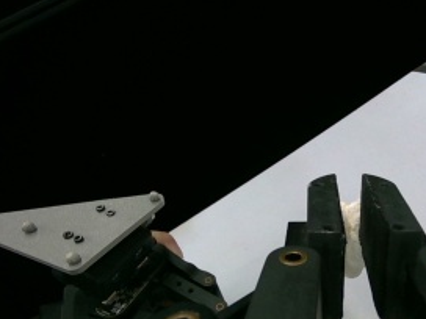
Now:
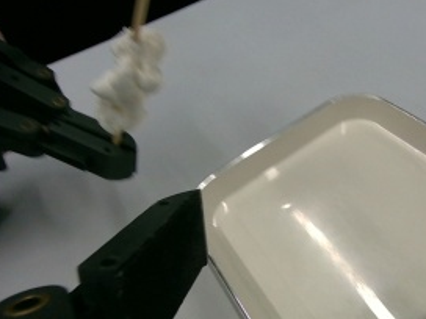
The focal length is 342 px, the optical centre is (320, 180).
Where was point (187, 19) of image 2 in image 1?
[297, 160]
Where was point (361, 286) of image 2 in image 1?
out of view
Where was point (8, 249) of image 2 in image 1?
out of view
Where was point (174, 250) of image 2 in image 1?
on the gripper
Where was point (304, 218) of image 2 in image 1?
out of view
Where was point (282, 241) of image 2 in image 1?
out of view
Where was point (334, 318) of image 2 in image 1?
out of view
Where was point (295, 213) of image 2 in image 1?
out of view
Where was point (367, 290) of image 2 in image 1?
out of view
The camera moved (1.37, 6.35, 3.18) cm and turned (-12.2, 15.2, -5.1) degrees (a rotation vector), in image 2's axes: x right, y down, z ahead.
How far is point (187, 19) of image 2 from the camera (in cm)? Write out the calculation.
Match in image 1: (297, 160)
Lens distortion: small
Without the rotation = (297, 160) rotated by (12.2, -15.2, 5.1) degrees = (204, 75)
Shift in y = 75 - 19 = 56 px
Pixels from centre = 75 - 180 = -105 px
Depth = (focal length · move down - pixels from centre · move ahead) / shift = (342 · 6.35 - (-105) · 3.18) / 56 = (2171.7 - (-333.9)) / 56 = 2505.6 / 56 = 44.7 cm
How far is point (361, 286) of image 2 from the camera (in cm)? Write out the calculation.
Match in image 1: out of view, so can't triangulate
Depth by eye ≈ 17.0 cm
